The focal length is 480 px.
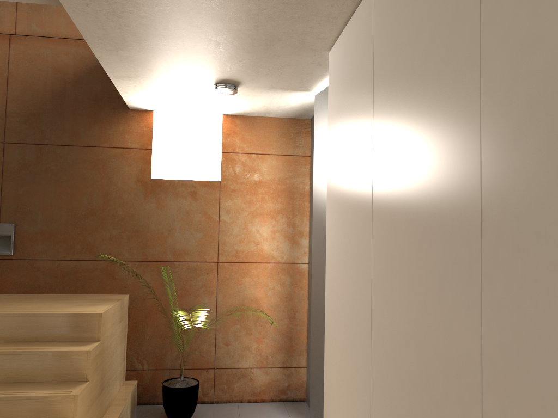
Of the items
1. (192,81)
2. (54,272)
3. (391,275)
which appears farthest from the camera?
(54,272)

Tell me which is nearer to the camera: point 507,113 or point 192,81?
point 507,113

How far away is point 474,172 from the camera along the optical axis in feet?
3.91

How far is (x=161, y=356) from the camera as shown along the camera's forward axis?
4.12 meters

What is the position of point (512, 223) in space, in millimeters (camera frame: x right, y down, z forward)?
(501, 31, 1036)

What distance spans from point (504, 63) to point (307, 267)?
337cm

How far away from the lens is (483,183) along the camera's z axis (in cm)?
115

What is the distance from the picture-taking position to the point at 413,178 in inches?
61.2

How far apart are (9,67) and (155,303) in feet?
7.72

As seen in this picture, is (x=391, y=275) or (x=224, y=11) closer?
(x=391, y=275)

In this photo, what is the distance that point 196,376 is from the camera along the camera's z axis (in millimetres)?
4148

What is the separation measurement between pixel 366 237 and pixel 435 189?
0.65m

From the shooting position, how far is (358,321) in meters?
2.09

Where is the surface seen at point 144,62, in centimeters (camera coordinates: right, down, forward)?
(-86, -93, 306)

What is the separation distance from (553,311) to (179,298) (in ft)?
11.8

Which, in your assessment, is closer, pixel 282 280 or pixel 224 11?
pixel 224 11

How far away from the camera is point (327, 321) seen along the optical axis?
2653mm

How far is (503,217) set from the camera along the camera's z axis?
1.07 m

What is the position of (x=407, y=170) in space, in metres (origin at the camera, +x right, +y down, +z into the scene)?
(0.43, -0.13, 1.61)

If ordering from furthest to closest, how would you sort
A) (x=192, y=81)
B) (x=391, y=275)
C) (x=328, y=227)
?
(x=192, y=81) > (x=328, y=227) > (x=391, y=275)

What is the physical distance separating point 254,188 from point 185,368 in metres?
1.67

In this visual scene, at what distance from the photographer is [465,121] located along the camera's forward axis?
49.0 inches

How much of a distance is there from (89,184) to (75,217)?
0.30 metres
